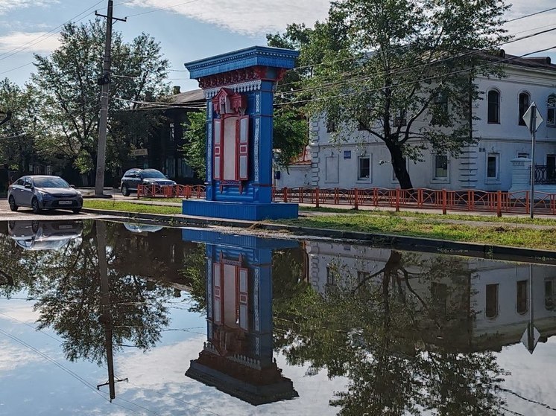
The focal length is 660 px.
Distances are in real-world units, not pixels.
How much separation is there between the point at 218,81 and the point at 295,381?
18.6 metres

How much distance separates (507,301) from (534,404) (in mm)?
4191

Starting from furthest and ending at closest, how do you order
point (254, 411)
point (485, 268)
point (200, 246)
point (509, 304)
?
point (200, 246) → point (485, 268) → point (509, 304) → point (254, 411)

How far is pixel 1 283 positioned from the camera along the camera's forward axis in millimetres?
10539

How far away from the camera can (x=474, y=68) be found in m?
32.7

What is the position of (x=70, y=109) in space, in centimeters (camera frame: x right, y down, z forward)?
(-1926, -920, 6088)

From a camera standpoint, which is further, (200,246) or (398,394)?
(200,246)

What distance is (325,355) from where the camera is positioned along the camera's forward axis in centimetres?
636

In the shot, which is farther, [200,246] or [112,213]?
[112,213]

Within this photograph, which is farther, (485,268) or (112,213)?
(112,213)

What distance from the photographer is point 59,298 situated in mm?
9109

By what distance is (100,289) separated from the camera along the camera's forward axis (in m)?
9.77

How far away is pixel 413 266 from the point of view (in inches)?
485

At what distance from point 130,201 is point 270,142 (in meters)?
16.5

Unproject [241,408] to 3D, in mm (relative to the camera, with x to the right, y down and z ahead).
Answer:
(-279, 1515, 4957)

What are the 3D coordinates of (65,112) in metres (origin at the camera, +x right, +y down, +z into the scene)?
(-19.65, -8.91, 60.81)

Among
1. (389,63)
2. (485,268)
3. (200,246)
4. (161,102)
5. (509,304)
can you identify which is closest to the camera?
(509,304)

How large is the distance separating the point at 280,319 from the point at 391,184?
34.0m

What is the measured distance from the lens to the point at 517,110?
3884cm

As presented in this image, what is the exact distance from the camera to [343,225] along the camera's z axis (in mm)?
19344

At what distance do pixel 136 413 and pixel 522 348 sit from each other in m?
3.96

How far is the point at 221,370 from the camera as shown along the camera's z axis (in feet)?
19.4

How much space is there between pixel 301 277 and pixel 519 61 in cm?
3306
